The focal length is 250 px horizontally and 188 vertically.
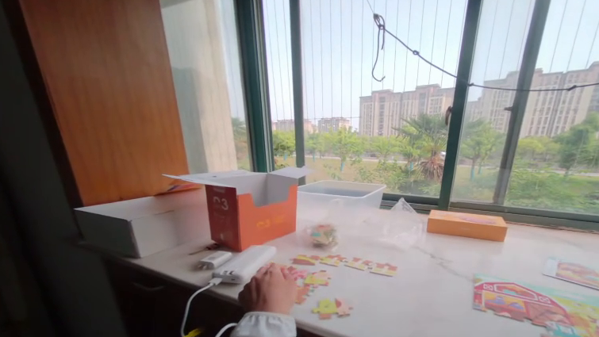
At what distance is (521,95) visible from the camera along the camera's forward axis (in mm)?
758

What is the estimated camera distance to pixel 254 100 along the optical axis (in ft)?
4.365

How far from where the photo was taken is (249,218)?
26.17 inches

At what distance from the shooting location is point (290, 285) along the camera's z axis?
409mm

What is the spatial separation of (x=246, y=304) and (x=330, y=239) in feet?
1.016

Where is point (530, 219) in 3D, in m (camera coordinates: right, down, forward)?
(0.827, 0.239, 0.729)

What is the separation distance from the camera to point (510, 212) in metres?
0.777

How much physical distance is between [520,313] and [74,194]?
1.140m

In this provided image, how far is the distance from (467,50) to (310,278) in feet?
3.289

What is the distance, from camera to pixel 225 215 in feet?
2.194

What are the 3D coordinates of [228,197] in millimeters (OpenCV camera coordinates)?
(-160, 94, 641)

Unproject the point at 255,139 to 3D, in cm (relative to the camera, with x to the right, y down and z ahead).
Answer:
(-20.6, -18.1, 138.1)

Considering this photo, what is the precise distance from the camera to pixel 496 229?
62.7 centimetres

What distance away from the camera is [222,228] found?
70.1cm

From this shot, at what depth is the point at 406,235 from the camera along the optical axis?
26.95 inches

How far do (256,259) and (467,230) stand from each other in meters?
0.600

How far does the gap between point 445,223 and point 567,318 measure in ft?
1.323
